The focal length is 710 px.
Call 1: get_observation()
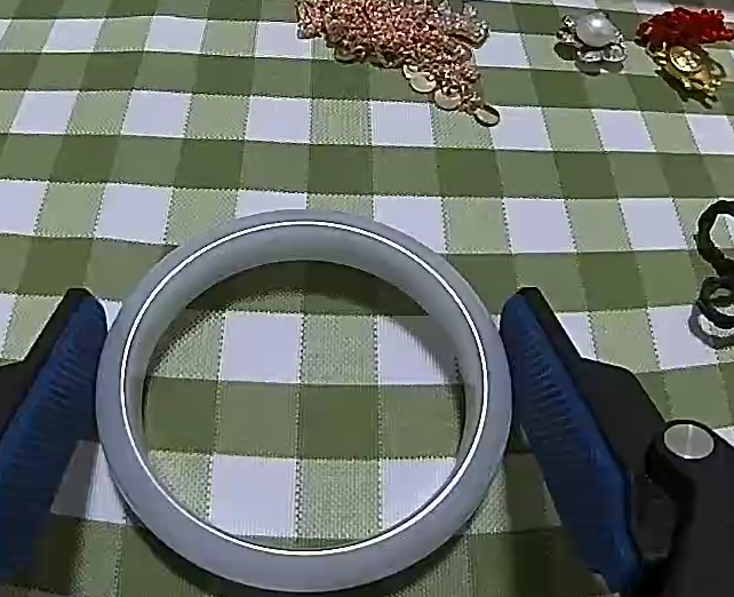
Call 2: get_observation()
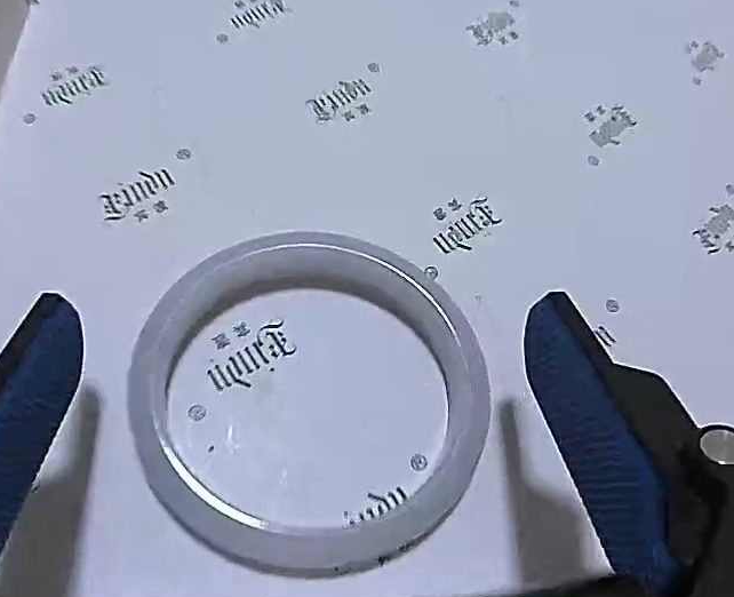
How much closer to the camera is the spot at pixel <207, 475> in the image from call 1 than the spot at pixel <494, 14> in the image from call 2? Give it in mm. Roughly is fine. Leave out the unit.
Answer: 87
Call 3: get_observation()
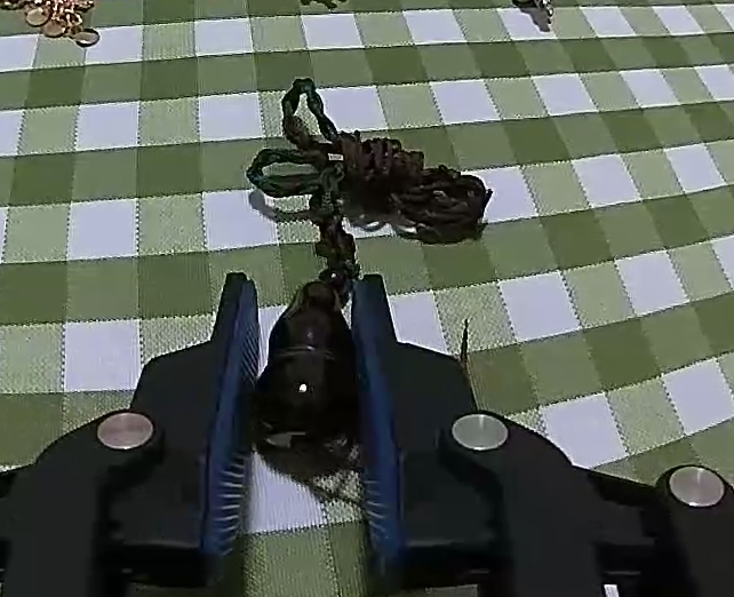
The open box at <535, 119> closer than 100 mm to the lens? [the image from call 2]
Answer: No.
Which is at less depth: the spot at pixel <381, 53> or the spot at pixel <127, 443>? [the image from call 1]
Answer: spot at pixel <127, 443>
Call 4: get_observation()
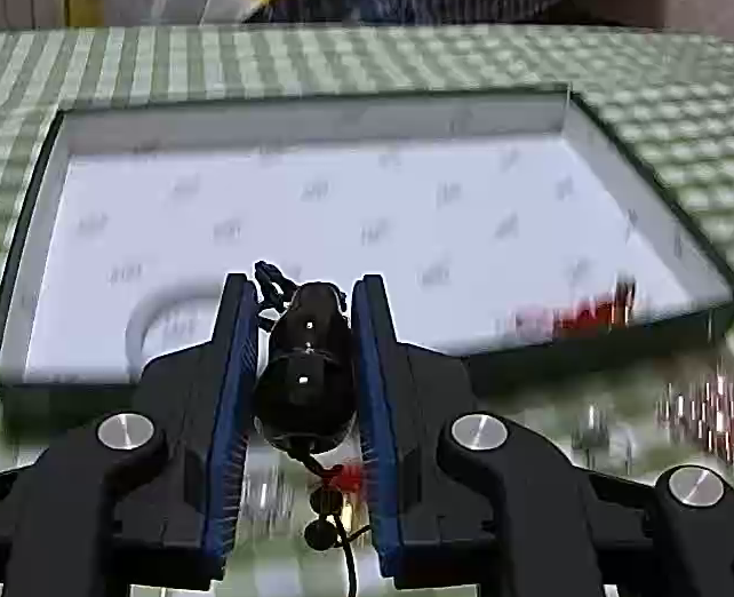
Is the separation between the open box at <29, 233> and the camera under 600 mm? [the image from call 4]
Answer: Yes.
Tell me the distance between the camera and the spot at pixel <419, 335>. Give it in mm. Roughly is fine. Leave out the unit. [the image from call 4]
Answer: 320
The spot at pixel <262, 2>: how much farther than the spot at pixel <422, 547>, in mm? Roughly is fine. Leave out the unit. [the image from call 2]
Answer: 66
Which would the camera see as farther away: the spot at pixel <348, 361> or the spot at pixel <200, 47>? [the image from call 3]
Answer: spot at pixel <200, 47>
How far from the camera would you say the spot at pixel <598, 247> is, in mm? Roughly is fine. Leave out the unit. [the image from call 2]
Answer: 167
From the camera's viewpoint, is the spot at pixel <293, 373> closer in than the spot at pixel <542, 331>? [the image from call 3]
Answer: Yes.
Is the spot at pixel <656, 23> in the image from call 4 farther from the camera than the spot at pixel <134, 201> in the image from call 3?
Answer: Yes.
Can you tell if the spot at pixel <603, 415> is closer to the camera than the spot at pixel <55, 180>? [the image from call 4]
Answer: Yes.
